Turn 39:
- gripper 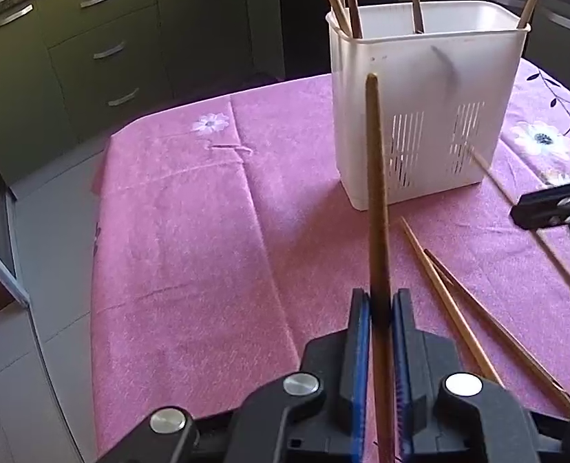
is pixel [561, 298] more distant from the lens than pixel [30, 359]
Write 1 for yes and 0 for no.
0
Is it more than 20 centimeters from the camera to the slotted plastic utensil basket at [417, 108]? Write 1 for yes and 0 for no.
1
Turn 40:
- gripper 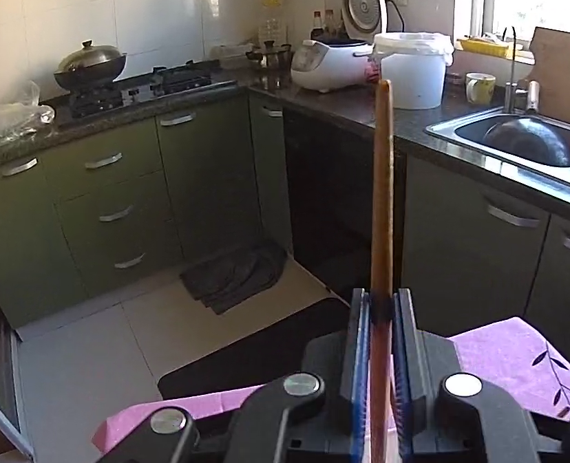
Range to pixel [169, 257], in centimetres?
180.3 centimeters
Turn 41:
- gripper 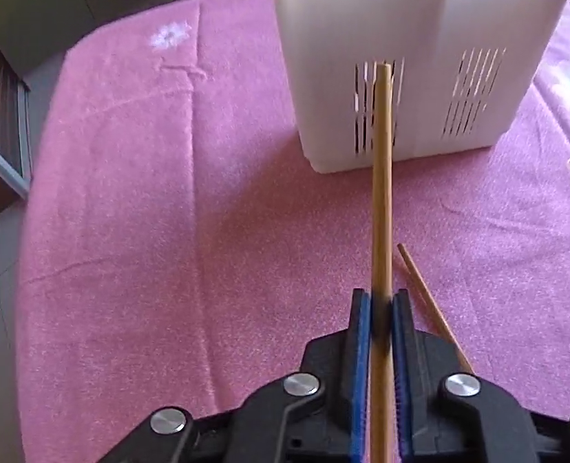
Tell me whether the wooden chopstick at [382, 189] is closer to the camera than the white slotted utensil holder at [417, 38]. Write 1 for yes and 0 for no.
1
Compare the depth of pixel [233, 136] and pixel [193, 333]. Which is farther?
pixel [233, 136]
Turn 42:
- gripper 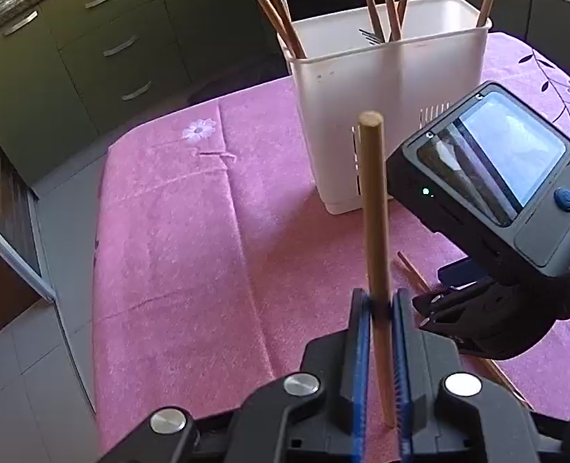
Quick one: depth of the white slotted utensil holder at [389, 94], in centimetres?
26.9 centimeters
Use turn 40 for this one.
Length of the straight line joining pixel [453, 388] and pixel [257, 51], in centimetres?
198.9 centimeters
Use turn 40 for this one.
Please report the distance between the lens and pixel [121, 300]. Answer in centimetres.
177.8 centimeters
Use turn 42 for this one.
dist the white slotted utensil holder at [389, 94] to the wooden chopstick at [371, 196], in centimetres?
19.5 centimeters
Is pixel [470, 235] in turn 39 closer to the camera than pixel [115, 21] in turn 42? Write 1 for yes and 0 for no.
1
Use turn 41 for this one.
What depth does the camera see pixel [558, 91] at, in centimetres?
26.6 centimeters
